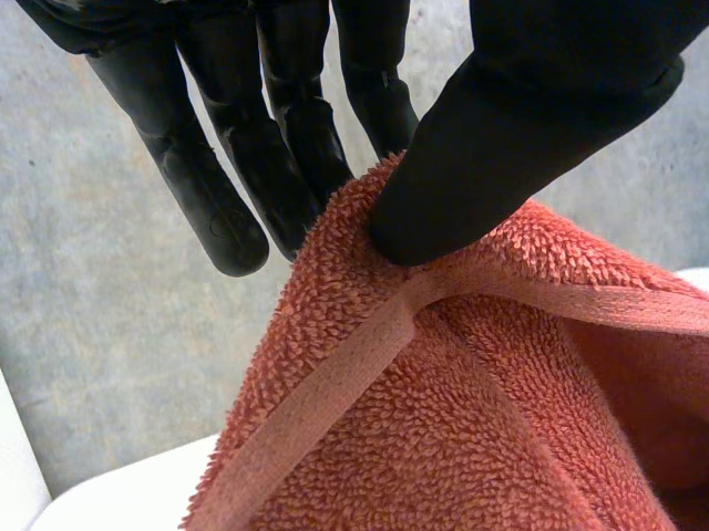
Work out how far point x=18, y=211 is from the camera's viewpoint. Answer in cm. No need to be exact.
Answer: 61 cm
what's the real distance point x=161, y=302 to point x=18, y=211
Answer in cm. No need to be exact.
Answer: 23 cm
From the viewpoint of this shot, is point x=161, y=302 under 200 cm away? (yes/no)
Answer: yes
